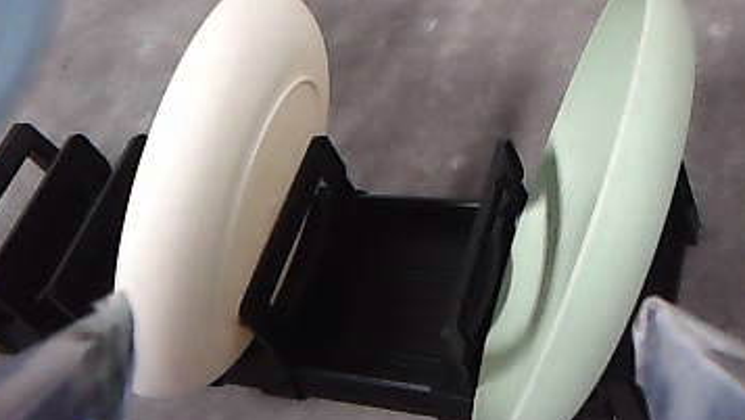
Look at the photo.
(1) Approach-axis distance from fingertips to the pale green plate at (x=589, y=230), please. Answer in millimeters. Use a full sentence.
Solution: Measured along the approach axis, the fingertips are short of the pale green plate at (x=589, y=230) by 131 millimeters.
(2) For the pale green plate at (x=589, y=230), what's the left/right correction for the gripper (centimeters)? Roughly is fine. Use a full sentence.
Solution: With respect to the gripper tips, the lateral displacement of the pale green plate at (x=589, y=230) is 6 centimeters to the right.
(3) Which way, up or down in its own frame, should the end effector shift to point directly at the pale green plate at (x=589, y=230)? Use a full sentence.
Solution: For pointing at the pale green plate at (x=589, y=230), the required vertical shift in the gripper's frame is down.
